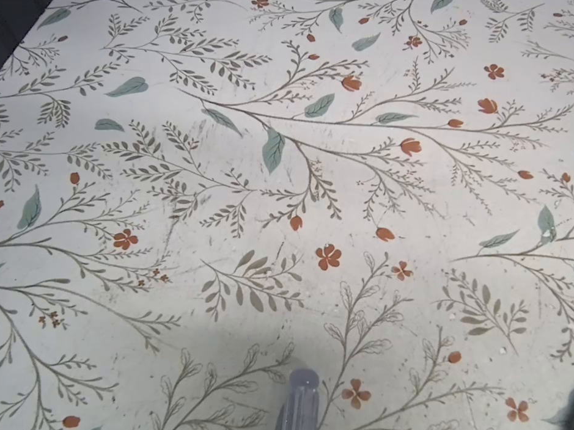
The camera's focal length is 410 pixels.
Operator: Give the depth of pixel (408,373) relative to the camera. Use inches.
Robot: 8.2 inches
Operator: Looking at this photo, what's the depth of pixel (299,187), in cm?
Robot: 28.4 centimeters
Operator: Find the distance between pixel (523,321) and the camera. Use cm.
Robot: 22.1 centimeters
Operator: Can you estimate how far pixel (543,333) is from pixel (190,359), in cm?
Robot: 19.7 centimeters
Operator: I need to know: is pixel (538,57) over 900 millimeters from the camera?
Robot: no
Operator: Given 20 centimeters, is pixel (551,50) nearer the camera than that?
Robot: no
